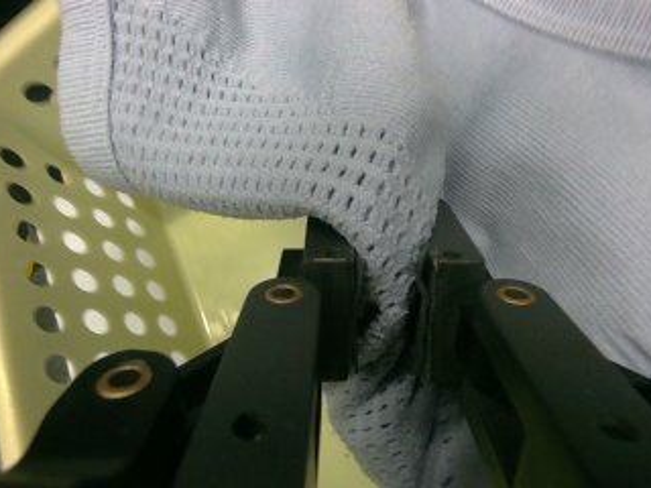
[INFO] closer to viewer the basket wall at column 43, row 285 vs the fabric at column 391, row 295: The fabric.
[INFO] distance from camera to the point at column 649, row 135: 9.6 cm.
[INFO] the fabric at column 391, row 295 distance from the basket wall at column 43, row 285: 10.4 cm.
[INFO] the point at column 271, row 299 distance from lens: 7.5 cm.
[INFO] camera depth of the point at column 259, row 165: 9.1 cm.
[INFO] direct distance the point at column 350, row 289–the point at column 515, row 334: 3.0 cm.
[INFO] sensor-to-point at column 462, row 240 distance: 8.8 cm.
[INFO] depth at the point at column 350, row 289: 8.2 cm.
